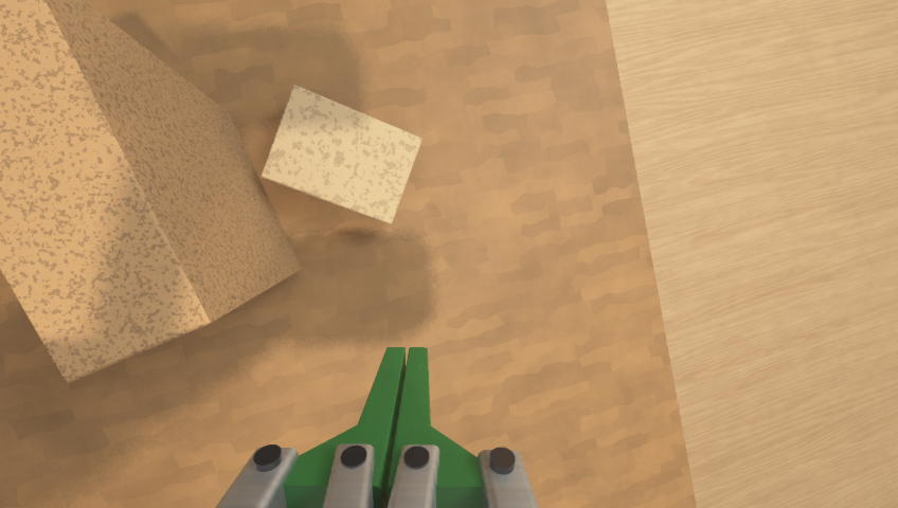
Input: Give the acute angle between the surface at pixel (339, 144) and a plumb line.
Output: ~90°
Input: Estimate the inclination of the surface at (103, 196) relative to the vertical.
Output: ~90°
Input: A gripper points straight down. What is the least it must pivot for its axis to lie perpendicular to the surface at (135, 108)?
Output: ~90°
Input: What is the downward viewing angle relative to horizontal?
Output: ~79°
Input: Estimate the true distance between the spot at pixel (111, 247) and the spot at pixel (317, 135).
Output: ~15 cm
